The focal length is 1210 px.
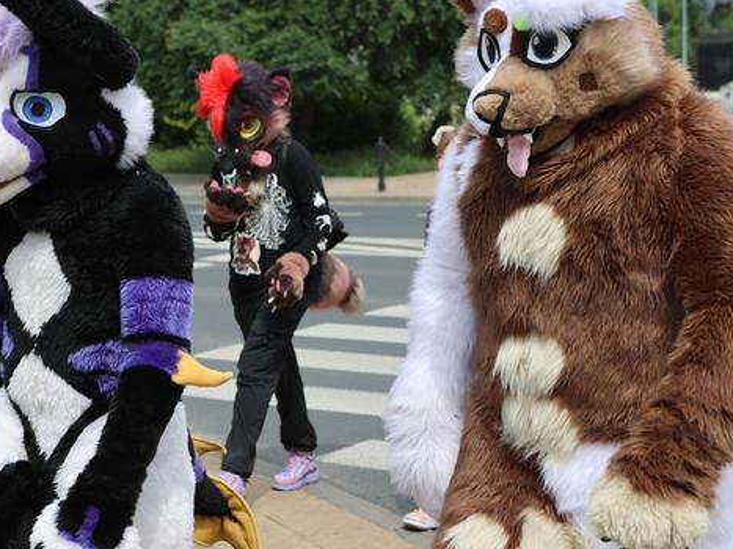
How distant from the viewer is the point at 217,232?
5474 millimetres

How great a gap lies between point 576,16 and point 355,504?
3.40 metres

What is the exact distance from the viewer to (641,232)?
2.55m

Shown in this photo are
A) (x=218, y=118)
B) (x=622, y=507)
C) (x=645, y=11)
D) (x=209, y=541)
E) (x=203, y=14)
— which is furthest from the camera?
(x=203, y=14)

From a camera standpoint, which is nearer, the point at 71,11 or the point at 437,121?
the point at 71,11

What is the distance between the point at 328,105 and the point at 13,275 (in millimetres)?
30160

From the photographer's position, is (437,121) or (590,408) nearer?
(590,408)

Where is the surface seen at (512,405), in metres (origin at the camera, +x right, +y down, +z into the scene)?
(0.32, 0.29, 2.64)

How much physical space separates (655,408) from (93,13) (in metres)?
1.65

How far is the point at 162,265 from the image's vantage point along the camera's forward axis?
2928 millimetres

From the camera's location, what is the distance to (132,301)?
288 centimetres

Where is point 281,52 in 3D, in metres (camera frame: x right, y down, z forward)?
(-1.99, -5.21, 28.37)

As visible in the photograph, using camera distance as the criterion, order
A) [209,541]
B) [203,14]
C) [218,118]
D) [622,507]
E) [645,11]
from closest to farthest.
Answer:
[622,507] < [645,11] < [209,541] < [218,118] < [203,14]

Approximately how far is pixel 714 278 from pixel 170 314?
1264 mm

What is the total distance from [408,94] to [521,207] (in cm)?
2904

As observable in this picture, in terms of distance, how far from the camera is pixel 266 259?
541 cm

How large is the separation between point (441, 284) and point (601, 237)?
0.50 meters

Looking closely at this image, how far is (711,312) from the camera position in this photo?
2444 millimetres

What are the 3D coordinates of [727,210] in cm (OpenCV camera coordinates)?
(75, -13, 249)

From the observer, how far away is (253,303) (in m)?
5.54

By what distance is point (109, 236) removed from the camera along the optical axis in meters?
2.94

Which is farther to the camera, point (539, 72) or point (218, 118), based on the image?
point (218, 118)

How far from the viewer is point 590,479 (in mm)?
2530
